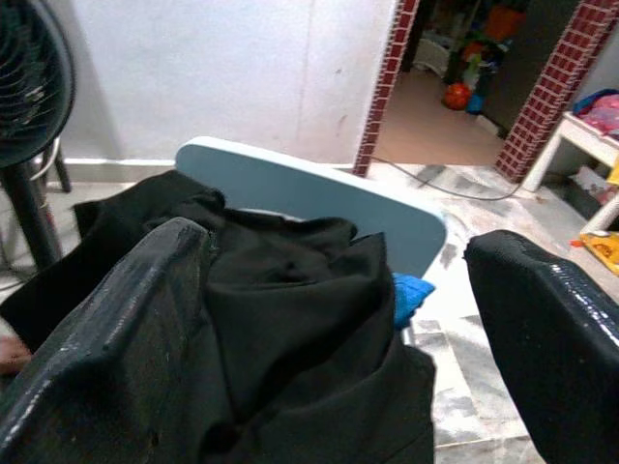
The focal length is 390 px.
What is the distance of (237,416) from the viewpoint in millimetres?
255

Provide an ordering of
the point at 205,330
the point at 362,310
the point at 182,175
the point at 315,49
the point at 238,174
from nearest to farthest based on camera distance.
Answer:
the point at 205,330 → the point at 362,310 → the point at 182,175 → the point at 238,174 → the point at 315,49

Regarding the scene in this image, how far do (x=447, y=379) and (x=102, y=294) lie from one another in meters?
1.05

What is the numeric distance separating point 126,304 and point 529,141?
6.403 feet

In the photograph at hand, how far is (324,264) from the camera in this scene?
1.361 feet

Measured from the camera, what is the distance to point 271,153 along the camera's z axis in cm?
50.1

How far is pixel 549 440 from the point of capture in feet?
0.23

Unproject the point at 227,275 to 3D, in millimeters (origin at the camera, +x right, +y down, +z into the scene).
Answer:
(-72, 42, 344)

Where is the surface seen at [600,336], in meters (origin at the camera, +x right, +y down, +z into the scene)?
(0.044, 0.017, 0.059)

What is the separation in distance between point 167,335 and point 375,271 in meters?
0.29

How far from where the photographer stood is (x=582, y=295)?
65 mm

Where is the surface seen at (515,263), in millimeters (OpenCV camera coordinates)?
(41, 7, 78)

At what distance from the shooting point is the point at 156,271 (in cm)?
6.9

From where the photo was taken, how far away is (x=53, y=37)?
455 mm

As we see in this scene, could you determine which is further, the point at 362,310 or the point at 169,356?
the point at 362,310

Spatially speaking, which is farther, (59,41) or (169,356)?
(59,41)

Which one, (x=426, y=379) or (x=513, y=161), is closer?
(x=426, y=379)

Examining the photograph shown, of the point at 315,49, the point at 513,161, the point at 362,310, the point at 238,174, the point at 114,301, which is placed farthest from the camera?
the point at 513,161

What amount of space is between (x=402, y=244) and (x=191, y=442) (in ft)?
1.10

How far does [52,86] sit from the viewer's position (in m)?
0.48

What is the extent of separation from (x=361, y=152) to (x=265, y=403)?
1.31m

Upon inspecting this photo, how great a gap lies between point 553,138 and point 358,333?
1.71m

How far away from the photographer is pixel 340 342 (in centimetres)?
31.7
